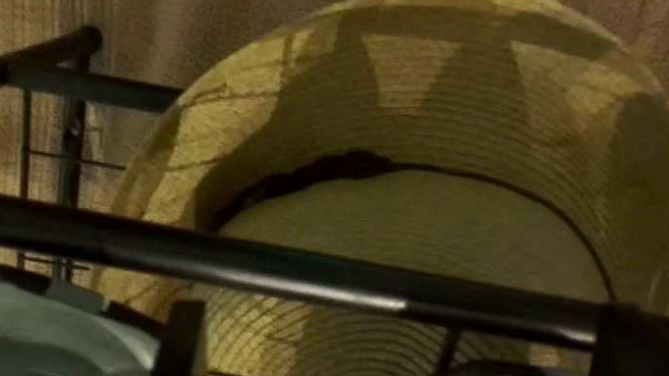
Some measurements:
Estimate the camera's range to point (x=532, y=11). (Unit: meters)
0.320 meters
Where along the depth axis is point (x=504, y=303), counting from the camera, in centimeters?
19.6 centimeters
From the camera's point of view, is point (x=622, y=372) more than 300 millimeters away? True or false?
false
